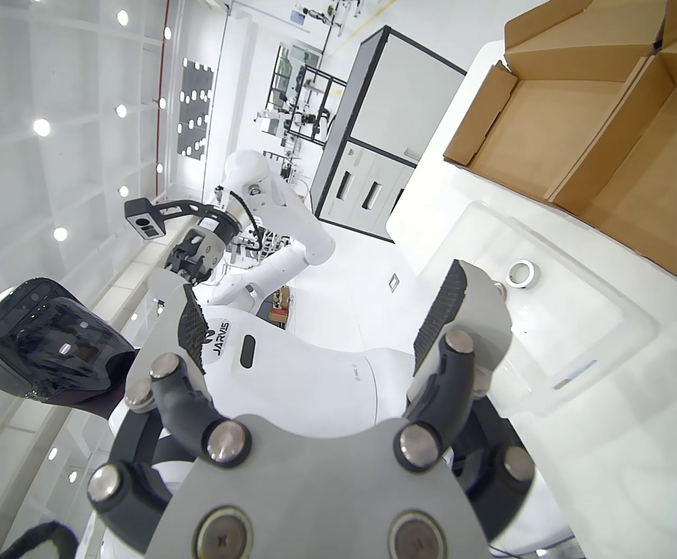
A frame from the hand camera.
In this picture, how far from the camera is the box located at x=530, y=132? 45.9cm
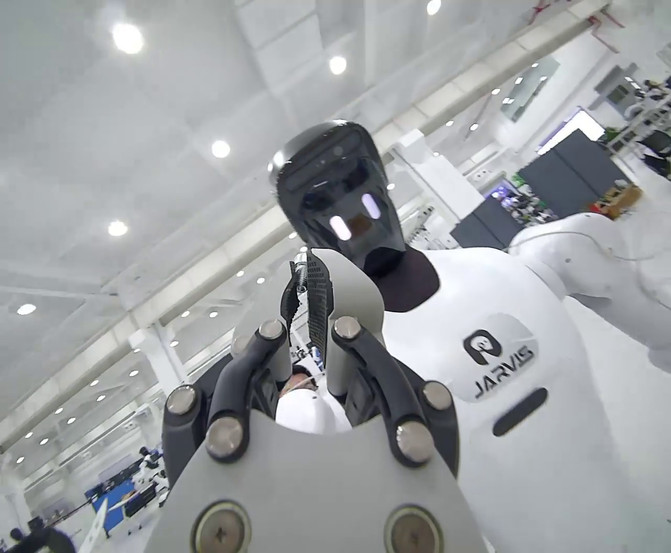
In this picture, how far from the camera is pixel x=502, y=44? 399.9cm
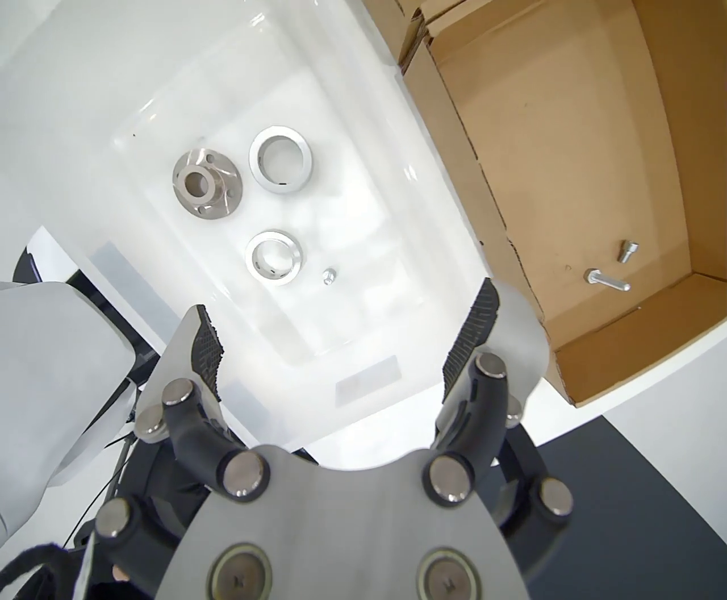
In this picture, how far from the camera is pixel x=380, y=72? 20.2cm
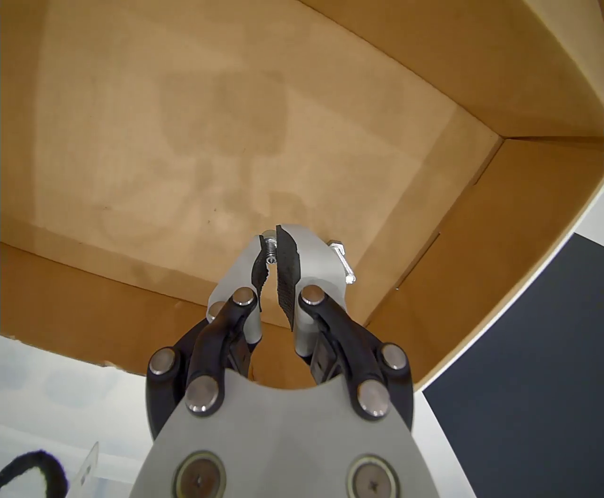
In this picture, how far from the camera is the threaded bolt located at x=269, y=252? 12.6cm
